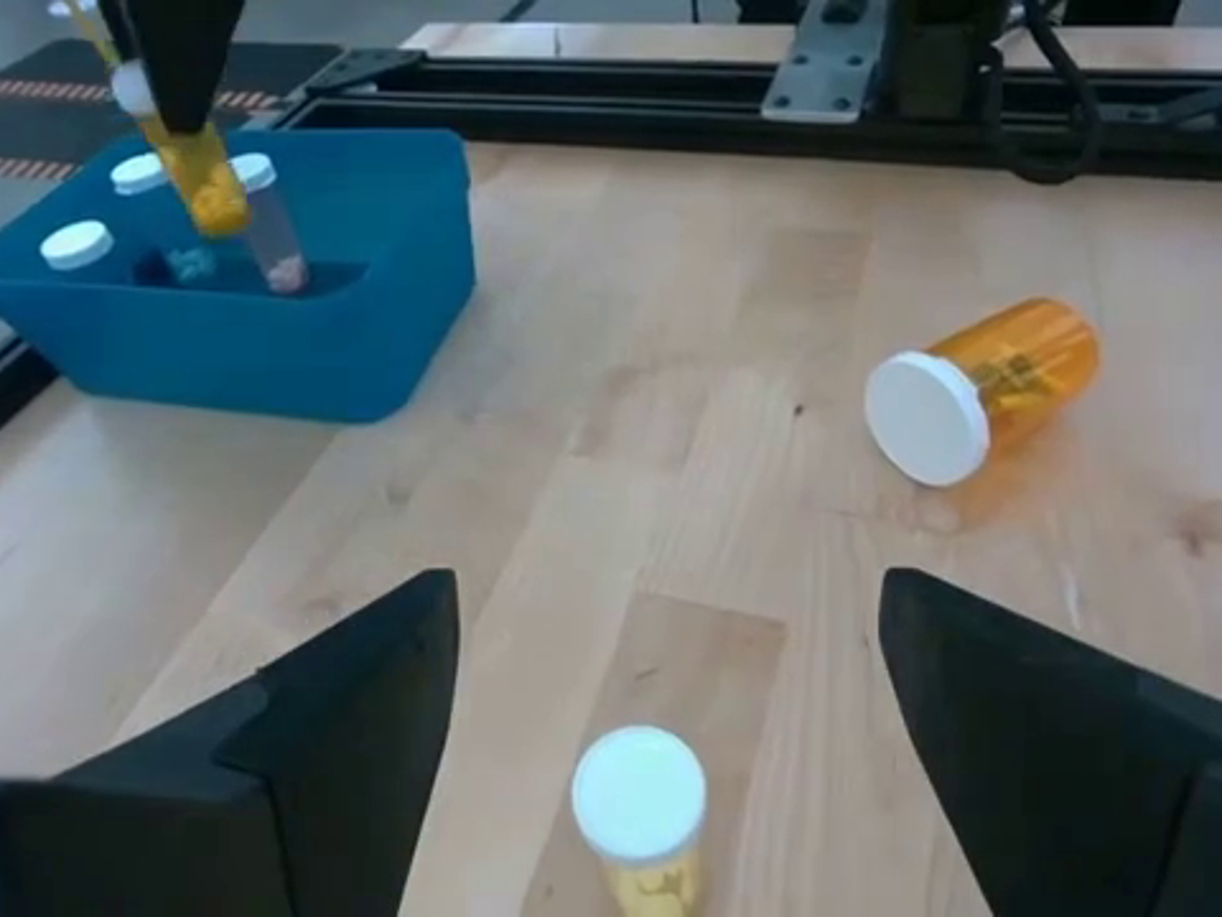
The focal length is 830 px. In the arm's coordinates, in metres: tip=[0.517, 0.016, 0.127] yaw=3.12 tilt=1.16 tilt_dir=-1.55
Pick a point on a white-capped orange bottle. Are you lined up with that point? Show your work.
White-capped orange bottle: pixel (635, 813)
Where the gripper would land if lowered straight down: (688, 819)
Error right in the image ≈ -0.010 m
Error up in the image ≈ 0.002 m
Image right, in the arm's axes = (cos(yaw), sin(yaw)) = (cos(3.12), sin(3.12)) = (-1.000, 0.022)
Image up, in the arm's axes = (-sin(yaw), cos(yaw)) = (-0.022, -1.000)
Move = error right × image right + error up × image up = -0.010 × (-1.000, 0.022) + 0.002 × (-0.022, -1.000) = (0.010, -0.002) m
New position = tip + move = (0.517, 0.016) + (0.010, -0.002) = (0.527, 0.014) m
Length of the move = √(0.010² + (-0.002)²) = 0.010 m
Lined up (within 0.02 m)? 0.010 < 0.02, so yes
